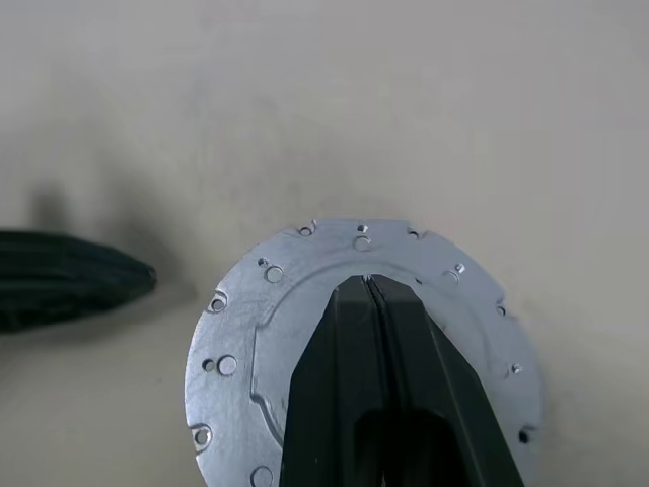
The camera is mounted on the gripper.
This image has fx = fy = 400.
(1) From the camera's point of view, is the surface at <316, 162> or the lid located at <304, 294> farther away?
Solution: the surface at <316, 162>
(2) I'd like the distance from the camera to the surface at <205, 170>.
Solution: 19.4 cm
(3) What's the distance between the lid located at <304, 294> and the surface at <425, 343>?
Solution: 4.6 cm
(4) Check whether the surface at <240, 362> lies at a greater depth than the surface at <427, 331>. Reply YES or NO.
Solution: YES
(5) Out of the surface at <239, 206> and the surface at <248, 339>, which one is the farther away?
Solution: the surface at <239, 206>
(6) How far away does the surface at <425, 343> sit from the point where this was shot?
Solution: 6.5 cm
